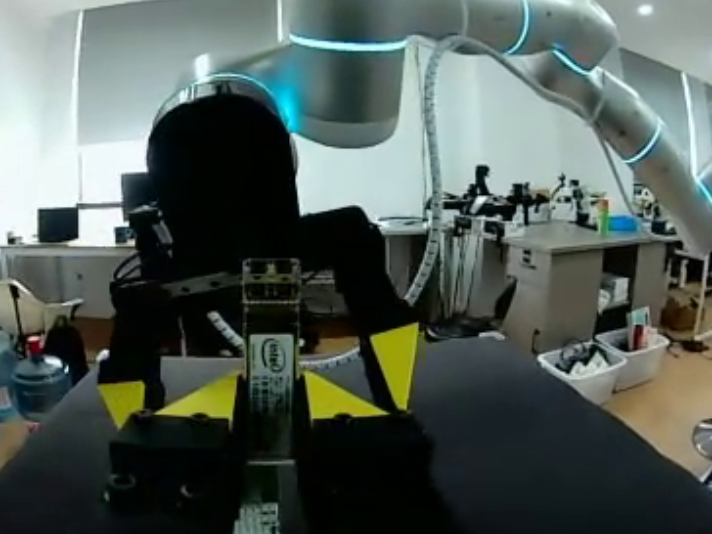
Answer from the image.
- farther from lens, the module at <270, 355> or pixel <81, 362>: pixel <81, 362>
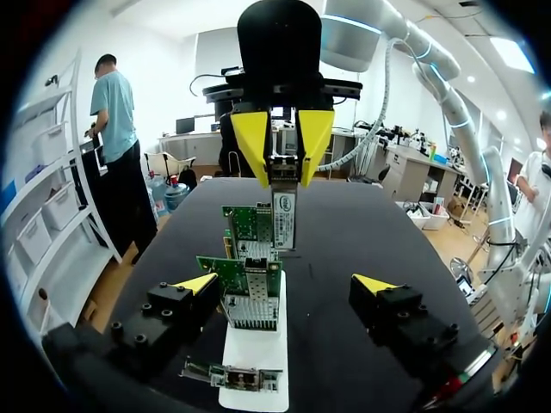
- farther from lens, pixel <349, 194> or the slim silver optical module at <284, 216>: pixel <349, 194>
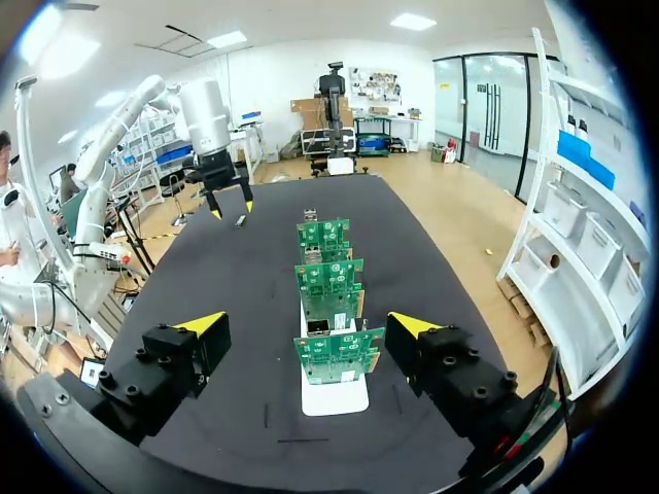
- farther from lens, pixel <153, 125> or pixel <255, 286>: pixel <153, 125>
